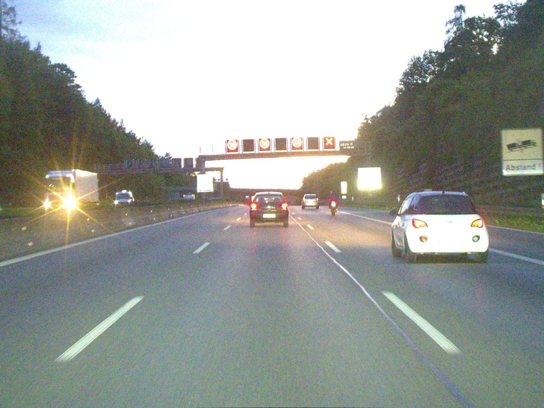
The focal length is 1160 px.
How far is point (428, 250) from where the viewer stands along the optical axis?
72.7 ft

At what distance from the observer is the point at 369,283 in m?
18.5

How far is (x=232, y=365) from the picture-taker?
9.97m

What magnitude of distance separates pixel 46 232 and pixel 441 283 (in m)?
15.6

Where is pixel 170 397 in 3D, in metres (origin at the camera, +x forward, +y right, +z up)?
(8.51, -0.74, -1.40)

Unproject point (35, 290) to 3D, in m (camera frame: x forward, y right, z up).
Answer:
(17.37, -3.52, -1.28)

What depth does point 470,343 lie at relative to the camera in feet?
37.2

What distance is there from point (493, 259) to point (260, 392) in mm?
16784

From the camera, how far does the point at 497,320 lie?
1336 centimetres

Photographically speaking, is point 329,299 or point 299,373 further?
point 329,299

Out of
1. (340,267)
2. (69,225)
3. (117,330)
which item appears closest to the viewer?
(117,330)

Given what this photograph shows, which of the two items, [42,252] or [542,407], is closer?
[542,407]

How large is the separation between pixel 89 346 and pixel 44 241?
19.6m

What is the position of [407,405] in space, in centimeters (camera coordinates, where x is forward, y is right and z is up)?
(816, 95, -140)

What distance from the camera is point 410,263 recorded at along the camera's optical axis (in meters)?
23.6

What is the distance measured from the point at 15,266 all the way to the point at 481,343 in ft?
45.2

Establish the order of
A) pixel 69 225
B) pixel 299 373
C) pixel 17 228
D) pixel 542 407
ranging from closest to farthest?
pixel 542 407 < pixel 299 373 < pixel 17 228 < pixel 69 225

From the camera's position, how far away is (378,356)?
10462 millimetres

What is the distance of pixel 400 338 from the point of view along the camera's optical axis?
38.6ft

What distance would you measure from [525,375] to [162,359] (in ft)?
10.5

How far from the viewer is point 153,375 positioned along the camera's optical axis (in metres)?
9.46

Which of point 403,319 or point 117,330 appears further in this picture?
point 403,319

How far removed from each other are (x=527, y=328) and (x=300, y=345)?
2891 millimetres
